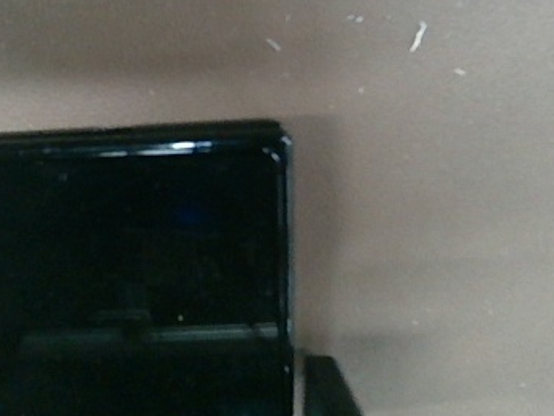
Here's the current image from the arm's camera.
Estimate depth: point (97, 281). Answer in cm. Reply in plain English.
12.5 cm or so.
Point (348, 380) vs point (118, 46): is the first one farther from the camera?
Yes
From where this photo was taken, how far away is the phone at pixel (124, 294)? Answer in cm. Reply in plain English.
12.7 cm or so.
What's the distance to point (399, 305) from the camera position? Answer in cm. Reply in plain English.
Roughly 15.0 cm from the viewpoint.
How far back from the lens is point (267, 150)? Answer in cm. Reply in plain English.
Point (267, 150) sits about 11.8 cm away.
